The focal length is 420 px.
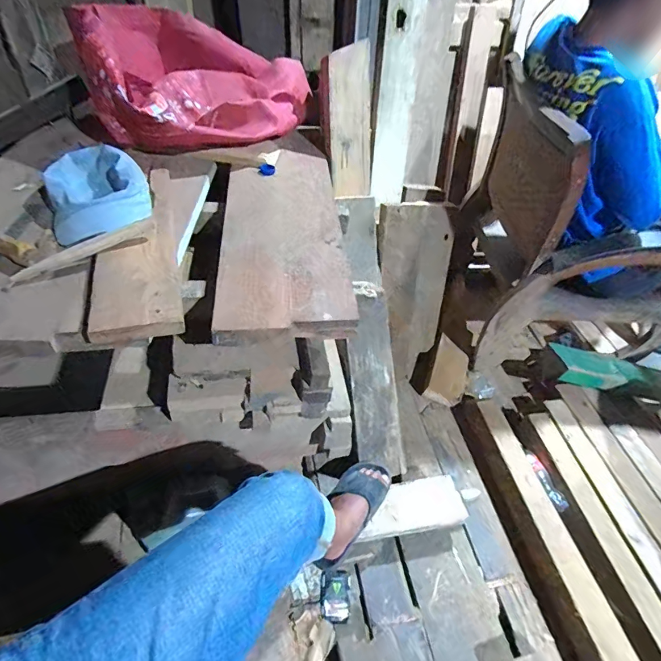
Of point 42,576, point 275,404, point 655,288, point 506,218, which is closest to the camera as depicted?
point 275,404

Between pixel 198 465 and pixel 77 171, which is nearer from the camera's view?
pixel 77 171

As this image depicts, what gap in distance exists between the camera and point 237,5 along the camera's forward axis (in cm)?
104.5

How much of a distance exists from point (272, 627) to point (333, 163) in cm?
105.2

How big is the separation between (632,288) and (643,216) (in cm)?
22.5

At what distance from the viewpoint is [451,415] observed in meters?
1.31

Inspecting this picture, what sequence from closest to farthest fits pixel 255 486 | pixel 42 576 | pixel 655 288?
pixel 255 486, pixel 42 576, pixel 655 288

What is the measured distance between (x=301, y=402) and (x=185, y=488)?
538mm

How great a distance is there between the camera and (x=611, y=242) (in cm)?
101.0

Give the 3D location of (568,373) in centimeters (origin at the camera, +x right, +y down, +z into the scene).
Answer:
(69.4, 12.7, 122.9)

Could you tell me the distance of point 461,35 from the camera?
4.509ft

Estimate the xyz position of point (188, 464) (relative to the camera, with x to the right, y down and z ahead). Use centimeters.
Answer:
(-35.4, 33.3, 104.7)

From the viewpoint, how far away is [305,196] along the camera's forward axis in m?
0.88

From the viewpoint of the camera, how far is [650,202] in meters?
0.93

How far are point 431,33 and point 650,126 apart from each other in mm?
543

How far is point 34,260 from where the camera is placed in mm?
626

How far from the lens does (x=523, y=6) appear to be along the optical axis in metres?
1.35

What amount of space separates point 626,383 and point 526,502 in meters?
0.47

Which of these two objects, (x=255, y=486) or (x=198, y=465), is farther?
(x=198, y=465)

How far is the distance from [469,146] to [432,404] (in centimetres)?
97.4

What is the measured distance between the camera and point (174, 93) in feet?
2.75

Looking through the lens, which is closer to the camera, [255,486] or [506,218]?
[255,486]

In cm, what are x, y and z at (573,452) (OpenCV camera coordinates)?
(66.8, 33.4, 115.5)
